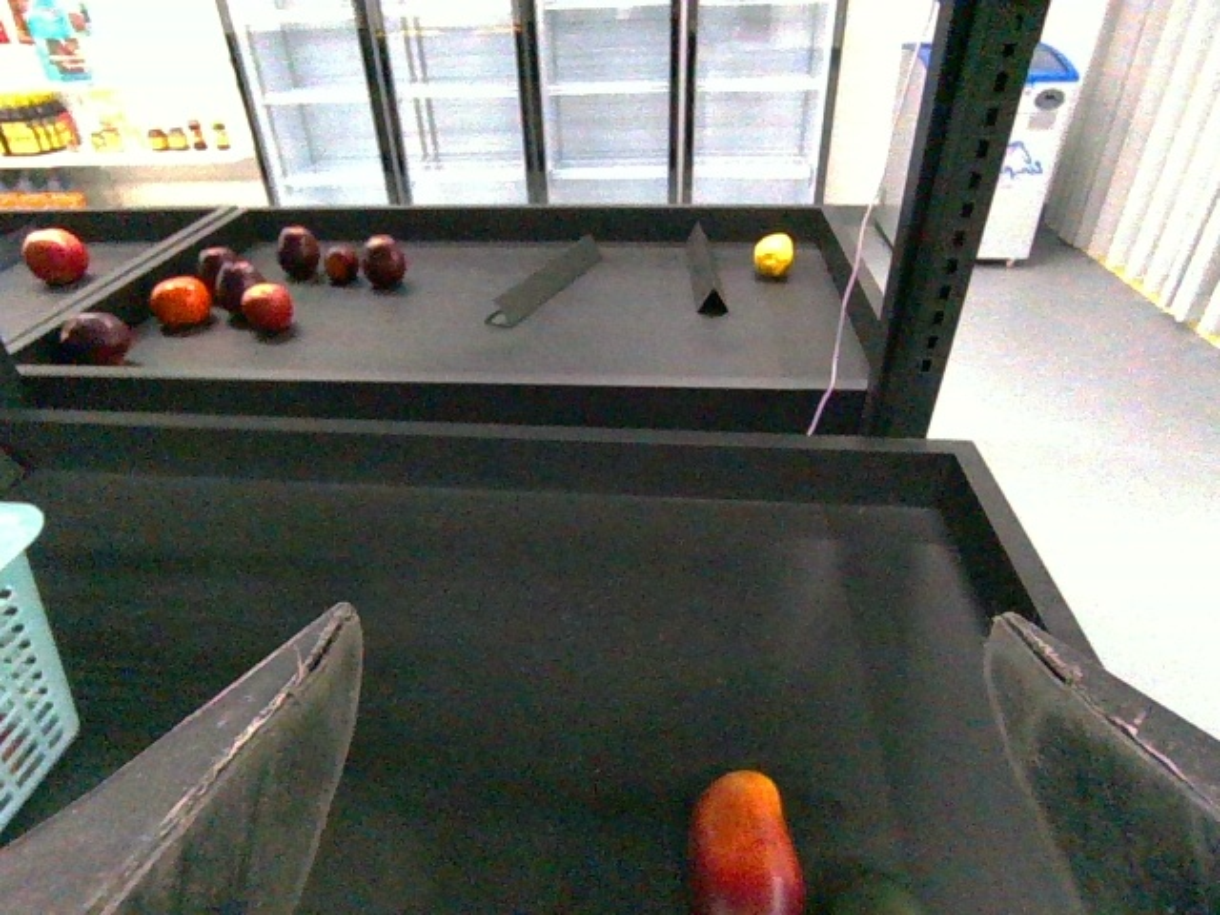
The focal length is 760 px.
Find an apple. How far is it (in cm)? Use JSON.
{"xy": [58, 256], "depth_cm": 134.9}
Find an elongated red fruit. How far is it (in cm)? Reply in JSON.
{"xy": [744, 853], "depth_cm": 44.4}
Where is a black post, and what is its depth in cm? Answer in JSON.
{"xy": [984, 46], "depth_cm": 57.3}
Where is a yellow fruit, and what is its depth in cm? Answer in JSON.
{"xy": [772, 252], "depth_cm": 128.9}
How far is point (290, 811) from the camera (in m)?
0.08
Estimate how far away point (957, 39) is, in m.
0.58
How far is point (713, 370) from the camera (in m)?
1.02
